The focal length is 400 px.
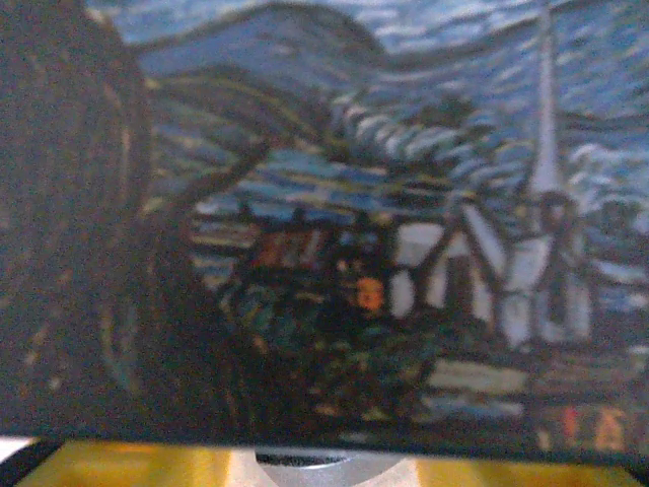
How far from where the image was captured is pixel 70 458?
0.191 ft
